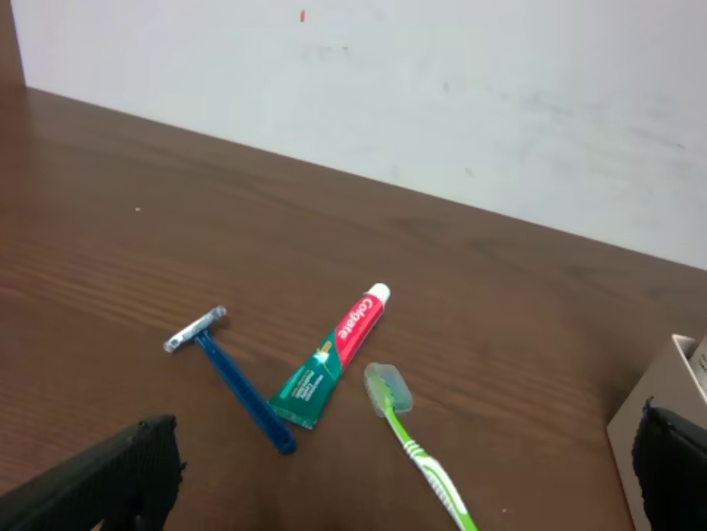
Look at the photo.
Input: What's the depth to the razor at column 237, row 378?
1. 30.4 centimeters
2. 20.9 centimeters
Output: 1
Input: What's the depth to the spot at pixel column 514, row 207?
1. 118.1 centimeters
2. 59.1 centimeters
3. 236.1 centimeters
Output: 2
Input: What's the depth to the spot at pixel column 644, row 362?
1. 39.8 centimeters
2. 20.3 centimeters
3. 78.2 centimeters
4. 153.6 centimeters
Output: 1
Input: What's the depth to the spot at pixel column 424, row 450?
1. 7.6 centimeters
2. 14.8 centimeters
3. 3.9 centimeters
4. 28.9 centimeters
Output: 4
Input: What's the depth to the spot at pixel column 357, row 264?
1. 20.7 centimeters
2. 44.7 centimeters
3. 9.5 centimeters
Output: 2
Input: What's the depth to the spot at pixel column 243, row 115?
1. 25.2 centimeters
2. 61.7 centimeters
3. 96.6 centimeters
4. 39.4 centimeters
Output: 2
